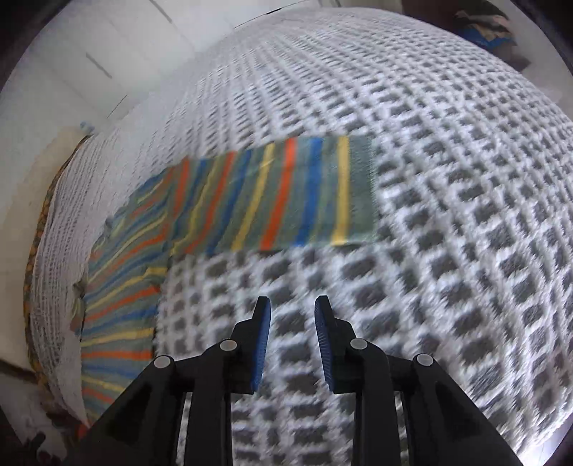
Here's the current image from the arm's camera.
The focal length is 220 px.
Estimate the true distance between the point at (148,283) and the point at (228,216). Tell me briefly.
About 14.8 centimetres.
If I'm looking through this camera, how far away is the point at (378,137)? Tell me briefly.
About 18.7 centimetres from the camera.
Give me the direct distance from the point at (256,163) to the point at (164,158). Tell me briefly.
About 28.1 centimetres.
Measure how much further back the point at (164,158) is relative to the point at (236,228). Tell me briefly.
17.0 centimetres behind.
What's the range from the camera to the point at (193,342)? Answer in a sentence.
That's 17.9 centimetres.
